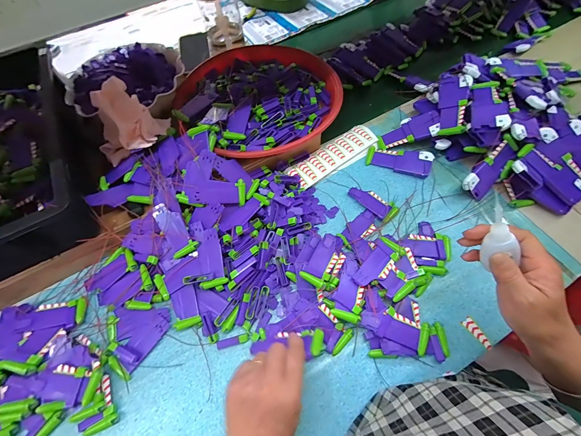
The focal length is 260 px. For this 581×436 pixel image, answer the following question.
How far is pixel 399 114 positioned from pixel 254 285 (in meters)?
0.48

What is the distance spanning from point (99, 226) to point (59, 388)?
0.22 meters

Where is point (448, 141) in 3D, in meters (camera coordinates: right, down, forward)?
(0.294, -0.141, 0.492)

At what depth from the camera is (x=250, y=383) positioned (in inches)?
10.40

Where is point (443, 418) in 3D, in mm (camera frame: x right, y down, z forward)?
(145, 189, 249)

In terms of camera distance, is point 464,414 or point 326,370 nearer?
point 464,414

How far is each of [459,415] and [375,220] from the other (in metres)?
0.28

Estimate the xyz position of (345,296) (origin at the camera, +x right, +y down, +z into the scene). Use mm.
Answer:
(80, 114, 384)

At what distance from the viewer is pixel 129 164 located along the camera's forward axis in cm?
43.5

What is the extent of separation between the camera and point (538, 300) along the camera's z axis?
0.26m

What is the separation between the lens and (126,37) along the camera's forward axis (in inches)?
31.91

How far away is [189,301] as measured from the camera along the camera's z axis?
1.309ft

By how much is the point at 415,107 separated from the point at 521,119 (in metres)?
0.18

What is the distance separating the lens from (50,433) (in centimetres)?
34.7

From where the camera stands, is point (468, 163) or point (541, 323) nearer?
point (541, 323)

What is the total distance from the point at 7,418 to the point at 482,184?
77.7 centimetres

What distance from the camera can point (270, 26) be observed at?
791 mm

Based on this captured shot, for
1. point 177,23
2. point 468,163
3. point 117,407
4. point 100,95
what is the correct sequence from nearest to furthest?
point 117,407 → point 100,95 → point 468,163 → point 177,23

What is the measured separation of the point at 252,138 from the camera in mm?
460

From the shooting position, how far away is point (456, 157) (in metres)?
0.51

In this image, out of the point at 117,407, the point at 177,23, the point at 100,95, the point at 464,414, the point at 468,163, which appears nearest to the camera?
the point at 464,414

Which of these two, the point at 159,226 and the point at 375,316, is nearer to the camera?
the point at 375,316

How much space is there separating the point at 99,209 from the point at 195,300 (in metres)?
0.20
